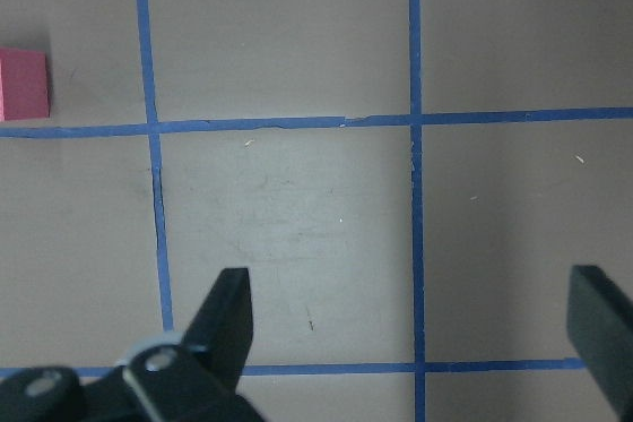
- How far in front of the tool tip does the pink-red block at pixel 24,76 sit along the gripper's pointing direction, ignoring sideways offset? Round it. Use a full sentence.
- The forward offset of the pink-red block at pixel 24,76 from the gripper's fingertips along the tool axis is 12in.
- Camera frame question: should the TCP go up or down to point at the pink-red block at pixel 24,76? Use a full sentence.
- The gripper, to aim squarely at the pink-red block at pixel 24,76, must move in the image up.
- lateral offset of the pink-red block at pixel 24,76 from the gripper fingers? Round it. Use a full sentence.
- I need to move sideways to line up with the pink-red block at pixel 24,76, and the move is 12in to the left.
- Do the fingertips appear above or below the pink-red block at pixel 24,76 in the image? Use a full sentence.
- In the image, the fingertips are below the pink-red block at pixel 24,76.
